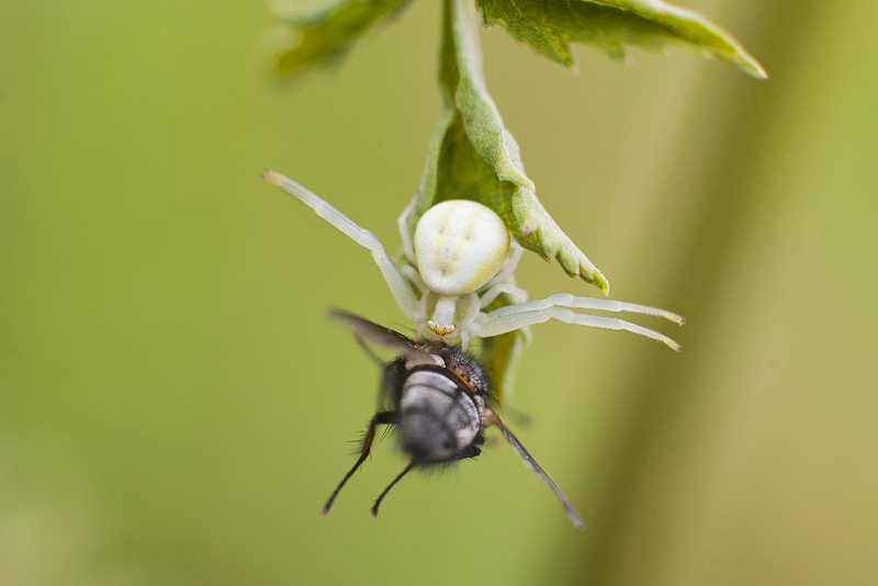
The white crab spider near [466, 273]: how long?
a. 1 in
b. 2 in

a

